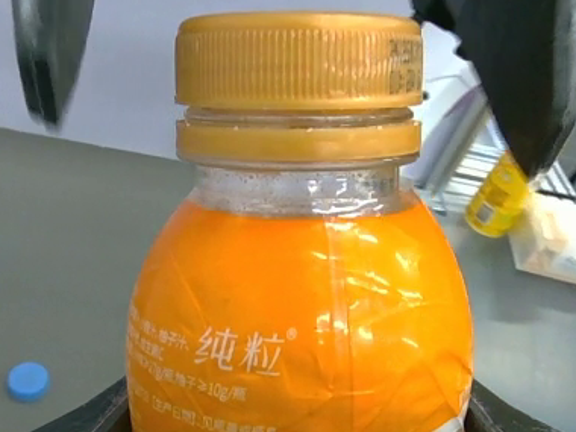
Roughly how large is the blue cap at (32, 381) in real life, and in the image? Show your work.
True size: about 3.3 cm
Edges: (8, 381), (49, 381)
Apparent size = 49 - 8 = 41 px
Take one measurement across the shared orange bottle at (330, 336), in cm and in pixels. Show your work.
True size: about 5.6 cm
Edges: (128, 336), (472, 336)
Apparent size = 472 - 128 = 344 px
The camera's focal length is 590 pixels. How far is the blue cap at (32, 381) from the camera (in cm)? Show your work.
Depth = focal length * true size / apparent size = 590 * 3.3 / 41 = 47.5 cm
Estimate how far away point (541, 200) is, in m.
0.813
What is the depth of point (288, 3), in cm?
68.1
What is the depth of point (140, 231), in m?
0.675
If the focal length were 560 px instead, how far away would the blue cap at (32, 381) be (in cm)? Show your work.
Depth = focal length * true size / apparent size = 560 * 3.3 / 41 = 45.1 cm
